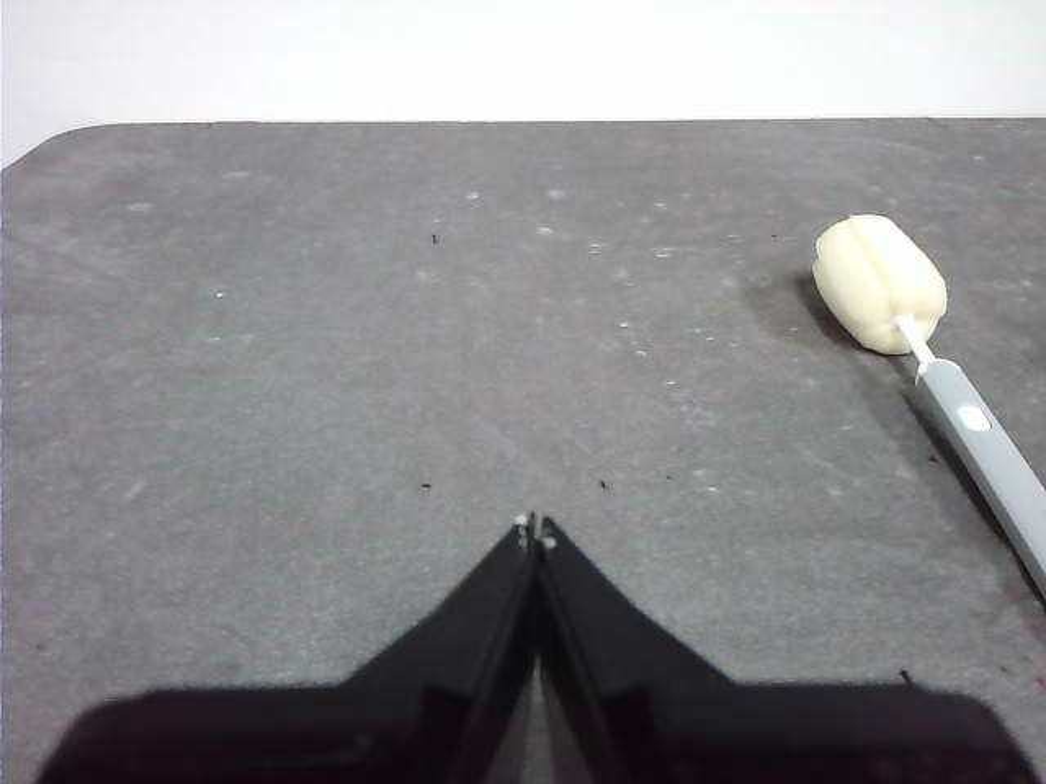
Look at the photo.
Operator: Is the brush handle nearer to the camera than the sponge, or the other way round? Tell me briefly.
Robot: Depth-wise, of the sponge and the brush handle, the nearer is the brush handle.
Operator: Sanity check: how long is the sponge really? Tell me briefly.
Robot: Taking its longest dimension, the sponge measures about 8 centimetres.
